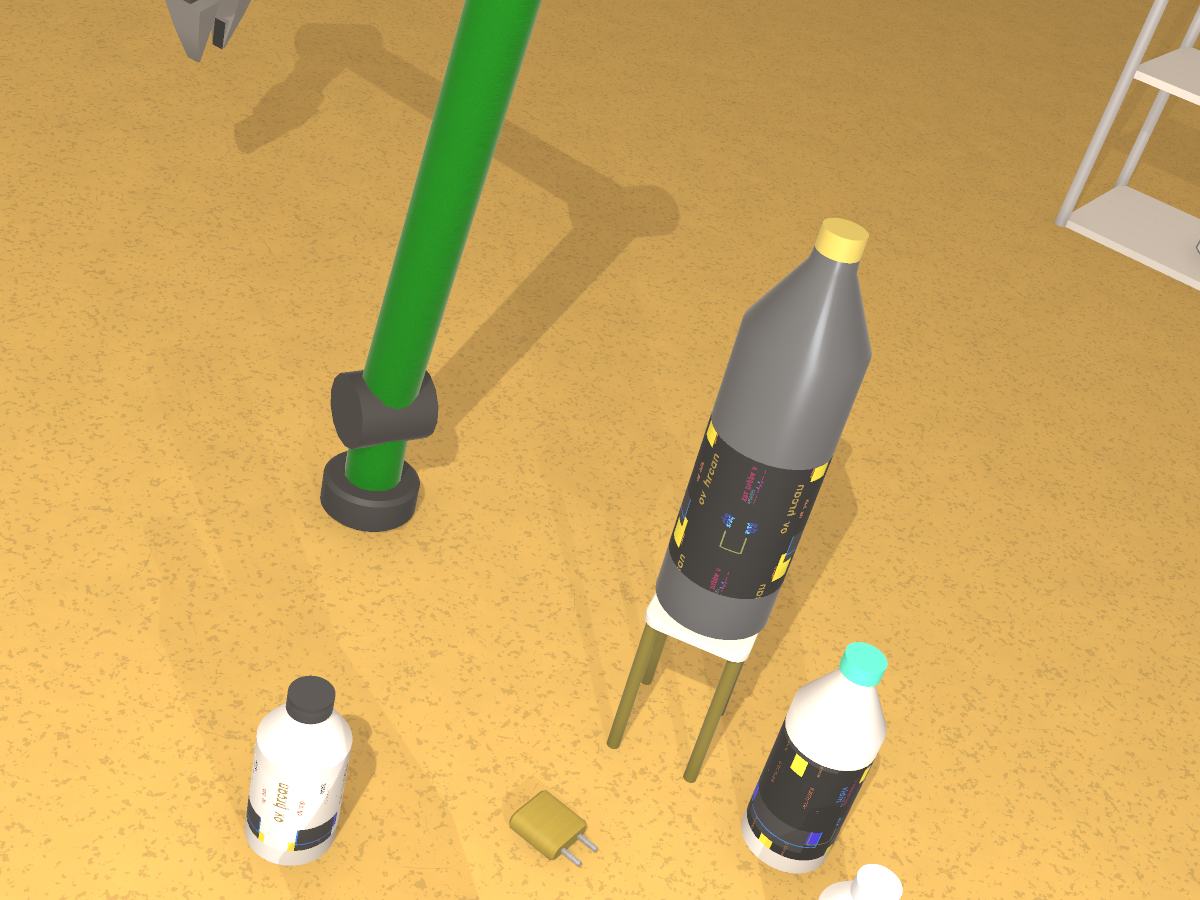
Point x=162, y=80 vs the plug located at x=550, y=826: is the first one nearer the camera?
nope
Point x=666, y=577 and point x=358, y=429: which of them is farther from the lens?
point x=358, y=429
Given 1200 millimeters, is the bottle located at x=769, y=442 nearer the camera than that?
yep
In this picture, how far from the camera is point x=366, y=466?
about 1212 millimeters
